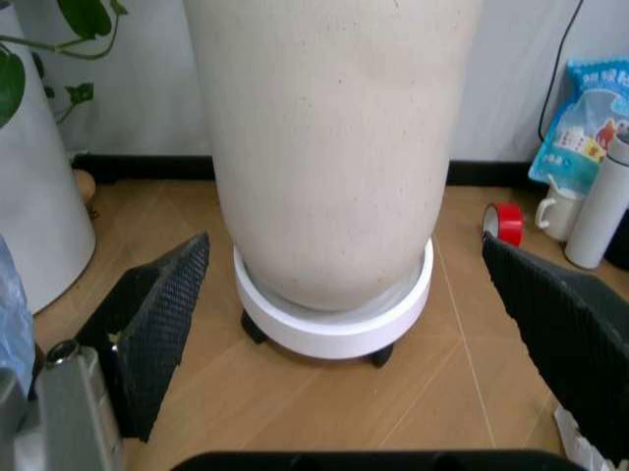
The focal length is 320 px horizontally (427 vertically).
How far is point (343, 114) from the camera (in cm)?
33.6
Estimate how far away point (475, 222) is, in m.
0.84
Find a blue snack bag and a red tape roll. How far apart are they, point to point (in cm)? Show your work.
Blue snack bag: at (573, 149), depth: about 73.4 cm
Red tape roll: at (503, 223), depth: about 70.1 cm
Offset in the image plane: about 22.6 cm
Depth offset = 73.4 - 70.1 = 3.3 cm
Distance = sqrt(offset in the image plane^2 + depth offset^2) = sqrt(22.6^2 + 3.3^2) = 22.8 cm
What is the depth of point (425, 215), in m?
0.45
